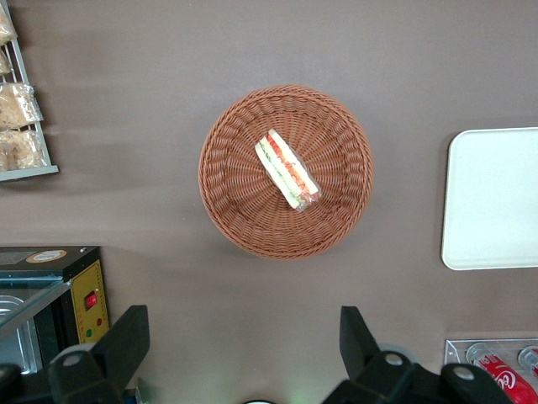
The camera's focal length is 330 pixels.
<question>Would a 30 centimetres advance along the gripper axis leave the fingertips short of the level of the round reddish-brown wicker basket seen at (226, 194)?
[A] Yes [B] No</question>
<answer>A</answer>
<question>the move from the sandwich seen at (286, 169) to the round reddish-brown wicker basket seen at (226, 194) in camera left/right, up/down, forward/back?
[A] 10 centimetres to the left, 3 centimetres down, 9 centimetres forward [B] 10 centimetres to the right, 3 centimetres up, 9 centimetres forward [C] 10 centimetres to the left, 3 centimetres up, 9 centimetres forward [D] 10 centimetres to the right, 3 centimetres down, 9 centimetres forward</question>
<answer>A</answer>
